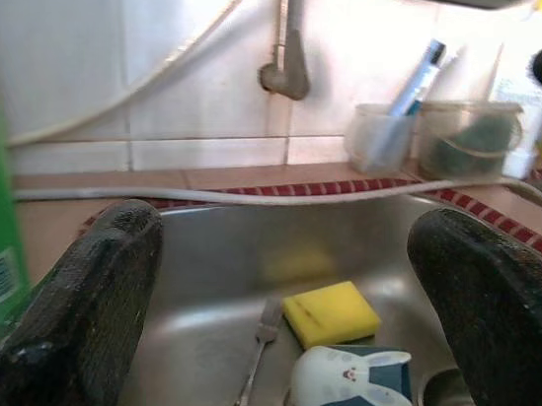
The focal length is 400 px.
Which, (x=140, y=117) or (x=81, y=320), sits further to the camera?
(x=140, y=117)

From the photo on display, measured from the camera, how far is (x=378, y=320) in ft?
1.514

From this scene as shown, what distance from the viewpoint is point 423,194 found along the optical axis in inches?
18.92

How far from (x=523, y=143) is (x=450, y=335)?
52.5 centimetres

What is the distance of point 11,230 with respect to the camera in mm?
196

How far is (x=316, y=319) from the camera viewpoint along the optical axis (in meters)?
0.446

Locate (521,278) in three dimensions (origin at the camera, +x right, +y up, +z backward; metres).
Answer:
(0.042, -0.013, -0.067)

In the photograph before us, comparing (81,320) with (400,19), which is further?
(400,19)

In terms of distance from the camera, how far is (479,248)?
77 millimetres

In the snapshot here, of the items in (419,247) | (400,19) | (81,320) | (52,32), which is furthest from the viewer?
(400,19)

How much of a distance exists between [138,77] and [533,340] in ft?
1.354

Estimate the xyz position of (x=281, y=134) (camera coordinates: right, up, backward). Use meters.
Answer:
(0.013, 0.085, -0.493)

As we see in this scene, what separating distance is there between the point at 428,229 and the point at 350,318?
386 millimetres

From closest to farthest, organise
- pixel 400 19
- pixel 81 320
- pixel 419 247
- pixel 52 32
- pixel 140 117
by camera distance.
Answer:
pixel 81 320
pixel 419 247
pixel 52 32
pixel 140 117
pixel 400 19

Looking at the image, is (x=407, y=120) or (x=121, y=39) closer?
(x=121, y=39)

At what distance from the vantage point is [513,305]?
0.066 meters

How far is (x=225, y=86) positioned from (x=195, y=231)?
165 millimetres

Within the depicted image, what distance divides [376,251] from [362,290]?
5.4cm

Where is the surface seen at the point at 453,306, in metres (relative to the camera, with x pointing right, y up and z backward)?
(0.037, -0.021, -0.083)

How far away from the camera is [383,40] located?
0.487 metres

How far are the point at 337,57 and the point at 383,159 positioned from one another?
5.28 inches

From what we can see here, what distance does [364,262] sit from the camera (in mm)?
507

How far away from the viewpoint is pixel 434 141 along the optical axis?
0.469 m
